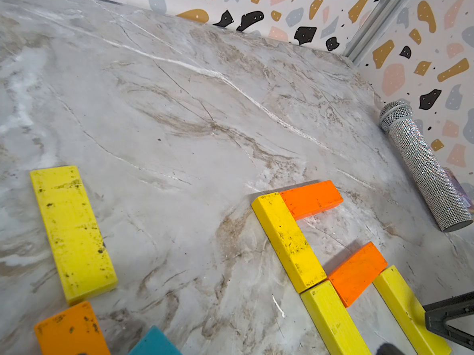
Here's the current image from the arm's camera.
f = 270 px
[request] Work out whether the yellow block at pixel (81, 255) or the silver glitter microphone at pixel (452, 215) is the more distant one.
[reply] silver glitter microphone
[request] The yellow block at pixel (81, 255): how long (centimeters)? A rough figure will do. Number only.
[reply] 9
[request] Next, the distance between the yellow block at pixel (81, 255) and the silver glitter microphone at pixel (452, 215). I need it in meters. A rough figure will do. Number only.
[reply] 0.46
